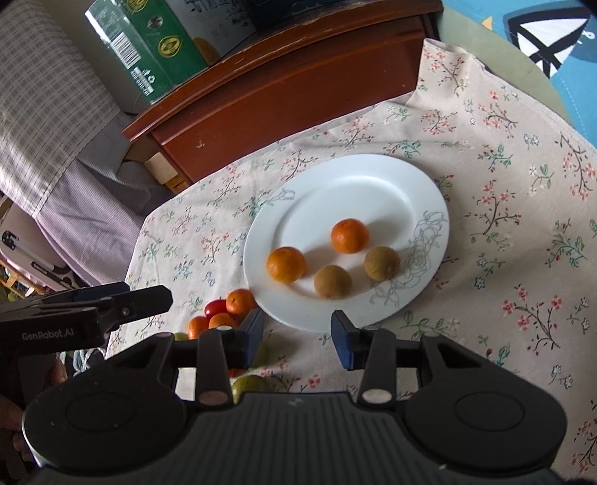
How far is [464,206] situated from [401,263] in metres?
0.090

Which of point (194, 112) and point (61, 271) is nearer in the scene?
point (194, 112)

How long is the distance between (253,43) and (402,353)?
0.369 metres

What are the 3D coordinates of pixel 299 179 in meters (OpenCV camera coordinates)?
(0.006, -0.086, 0.325)

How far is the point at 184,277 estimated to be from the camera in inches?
13.56

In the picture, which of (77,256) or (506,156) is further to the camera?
(77,256)

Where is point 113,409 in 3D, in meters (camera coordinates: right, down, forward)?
(-0.040, 0.035, 0.044)

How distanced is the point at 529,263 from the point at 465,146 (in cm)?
15.8

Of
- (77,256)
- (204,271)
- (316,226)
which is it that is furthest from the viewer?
(77,256)

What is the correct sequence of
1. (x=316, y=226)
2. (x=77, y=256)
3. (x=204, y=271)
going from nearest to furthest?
(x=316, y=226) → (x=204, y=271) → (x=77, y=256)

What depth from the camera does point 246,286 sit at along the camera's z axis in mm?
285

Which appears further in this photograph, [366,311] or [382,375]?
[366,311]

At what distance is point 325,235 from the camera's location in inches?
10.78

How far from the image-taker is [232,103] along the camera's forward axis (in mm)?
344

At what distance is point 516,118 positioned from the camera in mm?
178

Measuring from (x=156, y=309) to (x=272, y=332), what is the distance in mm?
107

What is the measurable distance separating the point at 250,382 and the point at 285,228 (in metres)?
0.166

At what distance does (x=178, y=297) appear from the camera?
32.6cm

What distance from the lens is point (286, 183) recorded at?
329 millimetres

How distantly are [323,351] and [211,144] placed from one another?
0.344 m

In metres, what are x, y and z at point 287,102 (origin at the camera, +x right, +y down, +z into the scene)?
(-0.010, -0.208, 0.351)

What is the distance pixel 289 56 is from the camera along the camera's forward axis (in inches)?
11.52

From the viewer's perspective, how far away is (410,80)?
31.7 centimetres
